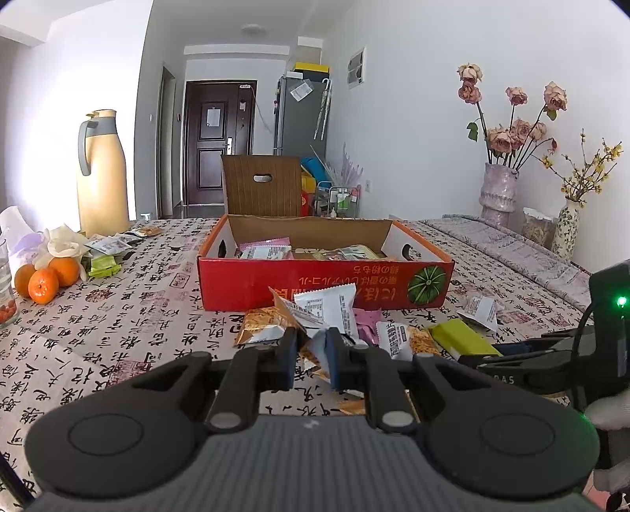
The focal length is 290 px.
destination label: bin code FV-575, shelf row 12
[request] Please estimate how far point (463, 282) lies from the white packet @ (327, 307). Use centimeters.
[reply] Best guess: 32.7cm.
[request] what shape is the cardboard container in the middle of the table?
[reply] rectangular, with an open top
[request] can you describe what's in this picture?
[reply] a robot gripper is over a table covered in a cloth printed with black characters, with snack packets, an open red box, oranges, a gold jug and vases of flowers on it.
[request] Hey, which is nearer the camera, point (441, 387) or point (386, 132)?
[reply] Point (441, 387) is in front.
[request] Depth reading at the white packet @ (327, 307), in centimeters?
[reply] The camera is 28.4cm from the white packet @ (327, 307).
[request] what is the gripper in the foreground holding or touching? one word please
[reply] packet
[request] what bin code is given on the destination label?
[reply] FV-575
